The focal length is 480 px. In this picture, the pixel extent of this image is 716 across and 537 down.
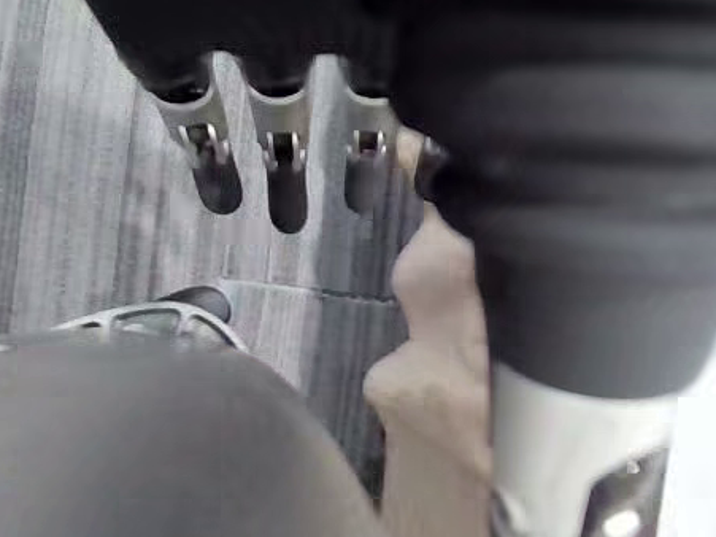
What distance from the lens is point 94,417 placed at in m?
0.073

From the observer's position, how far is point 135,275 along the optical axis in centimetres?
55.7

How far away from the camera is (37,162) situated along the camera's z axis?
1.743 feet

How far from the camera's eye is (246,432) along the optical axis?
81 mm

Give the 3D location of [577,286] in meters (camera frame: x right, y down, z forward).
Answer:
(0.026, 0.002, 0.058)

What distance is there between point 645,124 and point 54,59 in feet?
2.157

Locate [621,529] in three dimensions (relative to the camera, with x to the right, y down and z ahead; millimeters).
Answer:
(42, 41, 77)

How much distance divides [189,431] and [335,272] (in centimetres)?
56.3

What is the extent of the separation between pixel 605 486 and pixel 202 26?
0.093 m

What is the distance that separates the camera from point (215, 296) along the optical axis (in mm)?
583

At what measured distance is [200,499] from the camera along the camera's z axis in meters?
0.062

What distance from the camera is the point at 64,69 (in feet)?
1.786

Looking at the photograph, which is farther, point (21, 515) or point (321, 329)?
point (321, 329)

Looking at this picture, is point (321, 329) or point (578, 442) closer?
point (578, 442)

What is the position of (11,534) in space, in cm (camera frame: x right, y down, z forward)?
(-5.2, 4.0, 6.9)

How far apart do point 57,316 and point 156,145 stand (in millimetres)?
228

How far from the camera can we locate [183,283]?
57.5cm

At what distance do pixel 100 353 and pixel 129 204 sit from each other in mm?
523

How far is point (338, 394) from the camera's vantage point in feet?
2.072

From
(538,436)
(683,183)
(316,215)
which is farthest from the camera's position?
(316,215)

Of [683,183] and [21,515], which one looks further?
[21,515]

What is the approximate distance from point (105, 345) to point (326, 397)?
1.790 ft

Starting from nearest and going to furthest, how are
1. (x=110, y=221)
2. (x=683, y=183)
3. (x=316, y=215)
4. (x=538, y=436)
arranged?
(x=683, y=183)
(x=538, y=436)
(x=110, y=221)
(x=316, y=215)
